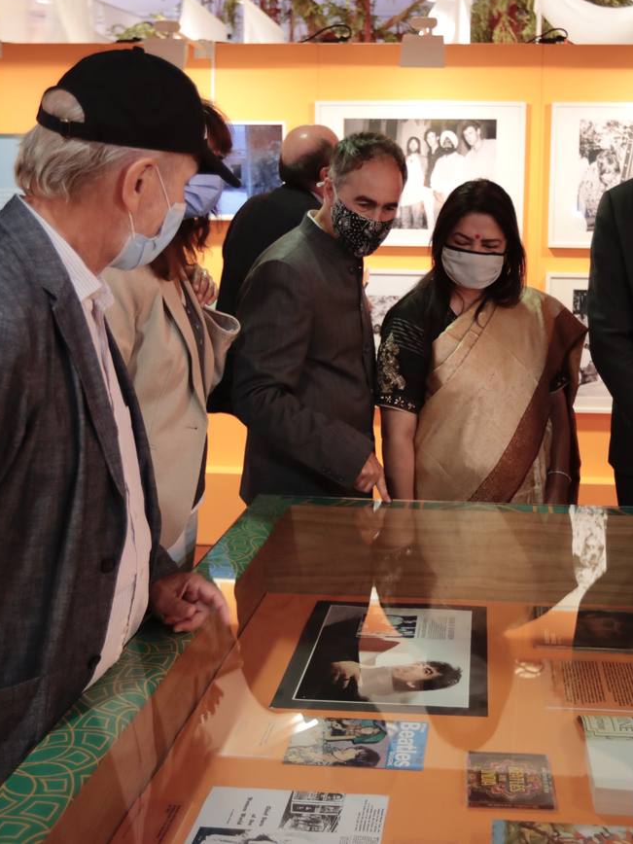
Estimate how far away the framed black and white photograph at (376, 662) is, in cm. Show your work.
Edge pixels: (288, 662), (487, 670)
Actual size: about 31.4 cm
Apparent size = sqrt((487 - 288)^2 + (670 - 662)^2) = 199 px
Focal length: about 1000 px
Distance = focal length * actual size / apparent size = 1000 * 31.4 / 199 = 157.8 cm
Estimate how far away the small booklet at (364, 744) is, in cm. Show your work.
Edge pixels: (290, 739), (426, 746)
Actual size: about 18.0 cm
Apparent size = sqrt((426 - 290)^2 + (746 - 739)^2) = 136 px
Distance = focal length * actual size / apparent size = 1000 * 18.0 / 136 = 132.4 cm
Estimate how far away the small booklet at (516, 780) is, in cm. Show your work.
Edge pixels: (465, 780), (554, 782)
Actual size: about 10.9 cm
Apparent size = sqrt((554 - 465)^2 + (782 - 780)^2) = 89 px
Distance = focal length * actual size / apparent size = 1000 * 10.9 / 89 = 122.5 cm
